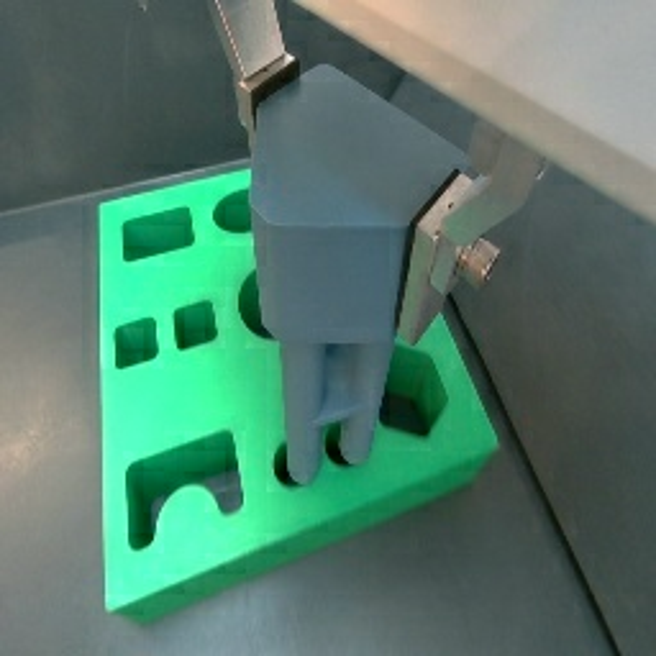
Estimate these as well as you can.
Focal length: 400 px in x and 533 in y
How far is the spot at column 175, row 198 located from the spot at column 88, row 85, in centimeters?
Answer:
Looks like 12 centimeters.
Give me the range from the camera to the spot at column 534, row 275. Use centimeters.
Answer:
Roughly 30 centimeters from the viewpoint.
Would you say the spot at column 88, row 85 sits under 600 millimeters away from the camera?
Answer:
Yes
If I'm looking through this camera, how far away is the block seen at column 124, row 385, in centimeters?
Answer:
The depth is 25 centimeters.
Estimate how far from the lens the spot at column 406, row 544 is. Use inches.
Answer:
Maybe 11 inches.
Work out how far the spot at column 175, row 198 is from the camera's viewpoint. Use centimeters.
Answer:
33 centimeters from the camera.
